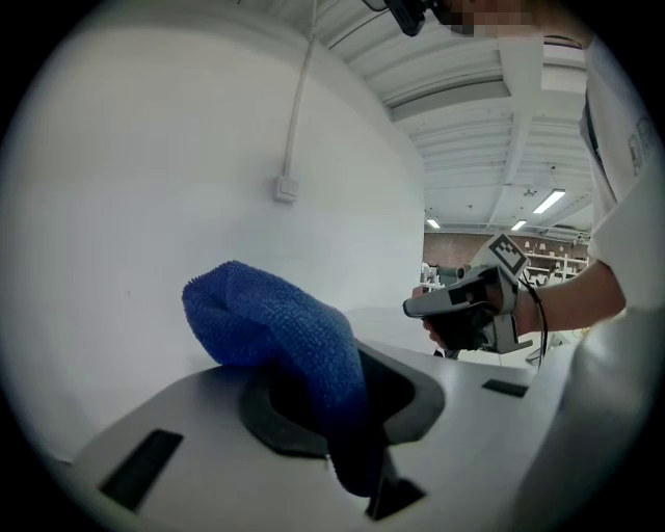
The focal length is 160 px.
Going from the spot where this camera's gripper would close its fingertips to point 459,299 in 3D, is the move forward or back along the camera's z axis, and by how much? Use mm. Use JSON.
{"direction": "forward", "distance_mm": 50}

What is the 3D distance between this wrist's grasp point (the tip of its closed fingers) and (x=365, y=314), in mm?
828

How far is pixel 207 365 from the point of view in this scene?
395 millimetres

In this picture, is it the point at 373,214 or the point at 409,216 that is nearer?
the point at 373,214

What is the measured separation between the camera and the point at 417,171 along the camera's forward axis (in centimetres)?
161.6

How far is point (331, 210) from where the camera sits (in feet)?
2.446

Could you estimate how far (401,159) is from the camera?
128.2 cm

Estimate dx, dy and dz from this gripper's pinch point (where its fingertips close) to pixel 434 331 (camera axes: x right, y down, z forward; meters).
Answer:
(0.138, 0.045, 0.081)

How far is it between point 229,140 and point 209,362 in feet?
2.480

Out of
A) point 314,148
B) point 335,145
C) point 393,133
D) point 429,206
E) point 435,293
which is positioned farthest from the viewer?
point 429,206

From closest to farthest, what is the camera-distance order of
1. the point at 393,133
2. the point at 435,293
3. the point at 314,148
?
1. the point at 435,293
2. the point at 314,148
3. the point at 393,133

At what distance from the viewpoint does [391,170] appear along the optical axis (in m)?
1.142

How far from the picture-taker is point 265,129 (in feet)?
1.516

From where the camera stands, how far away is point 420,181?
1.702 meters

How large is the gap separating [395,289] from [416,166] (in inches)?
58.39

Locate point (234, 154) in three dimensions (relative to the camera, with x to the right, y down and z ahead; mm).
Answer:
(-329, -367, 411)

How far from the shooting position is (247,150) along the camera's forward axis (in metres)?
0.439

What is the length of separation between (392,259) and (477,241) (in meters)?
5.049

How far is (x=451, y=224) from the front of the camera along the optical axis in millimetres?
4536

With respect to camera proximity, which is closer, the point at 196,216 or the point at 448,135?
the point at 196,216

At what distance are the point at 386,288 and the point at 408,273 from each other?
0.540 meters

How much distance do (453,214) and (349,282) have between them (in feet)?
15.377

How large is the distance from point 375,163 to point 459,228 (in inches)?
201.77

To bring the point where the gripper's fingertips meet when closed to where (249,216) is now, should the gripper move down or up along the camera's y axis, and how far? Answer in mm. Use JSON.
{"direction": "up", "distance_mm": 214}

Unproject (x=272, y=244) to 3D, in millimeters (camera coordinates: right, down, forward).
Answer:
(-222, -70, 558)

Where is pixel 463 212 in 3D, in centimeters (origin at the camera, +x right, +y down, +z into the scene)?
(356.4, -138.6, 340.7)
